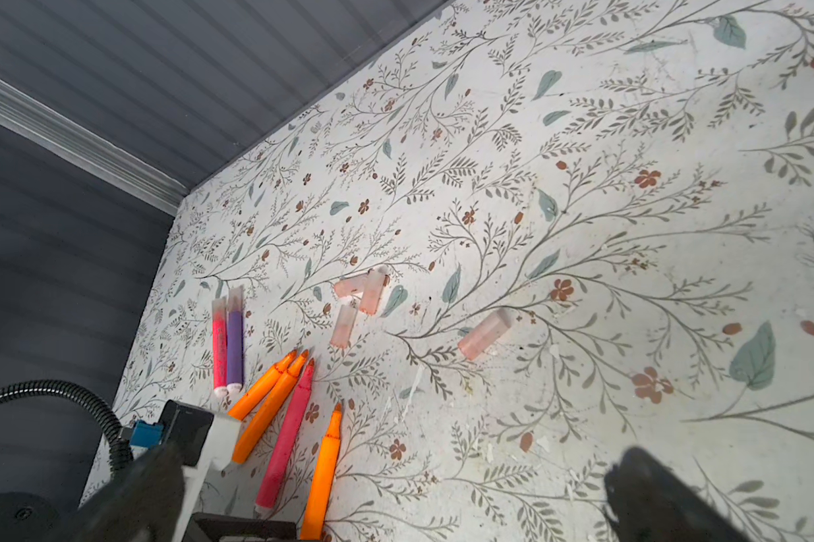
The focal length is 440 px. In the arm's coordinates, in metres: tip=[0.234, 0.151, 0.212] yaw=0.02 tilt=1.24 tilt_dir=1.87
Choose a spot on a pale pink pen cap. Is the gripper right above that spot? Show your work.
Pale pink pen cap: pixel (496, 323)
Spot straight below the gripper: (649, 538)
Offset right in the image ~ -0.058 m
Offset up in the image ~ 0.120 m
Image right, in the arm's axes = (cos(yaw), sin(yaw)) = (cos(0.02), sin(0.02)) = (1.000, 0.020)
Image up, in the arm's axes = (-sin(yaw), cos(yaw)) = (-0.020, 1.000)
Move = offset right * image right + offset up * image up = -0.058 * (1.000, 0.020) + 0.120 * (-0.020, 1.000) = (-0.060, 0.119) m
Target = tip + move = (0.234, 0.151) + (-0.060, 0.119) = (0.174, 0.270) m
Length of the move = sqrt((-0.060)**2 + 0.119**2) = 0.133 m
Lined up (within 0.02 m)? 0.133 >= 0.02, so no
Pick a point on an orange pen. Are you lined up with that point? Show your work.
Orange pen: pixel (255, 431)
Spot straight below the gripper: (649, 538)
Offset right in the image ~ -0.319 m
Offset up in the image ~ 0.097 m
Image right, in the arm's axes = (cos(yaw), sin(yaw)) = (cos(0.02), sin(0.02)) = (1.000, 0.020)
Image up, in the arm's axes = (-sin(yaw), cos(yaw)) = (-0.020, 1.000)
Move = offset right * image right + offset up * image up = -0.319 * (1.000, 0.020) + 0.097 * (-0.020, 1.000) = (-0.321, 0.091) m
Target = tip + move = (0.234, 0.151) + (-0.321, 0.091) = (-0.087, 0.242) m
Length of the move = sqrt((-0.321)**2 + 0.091**2) = 0.334 m
Lined up (within 0.02 m)? 0.334 >= 0.02, so no
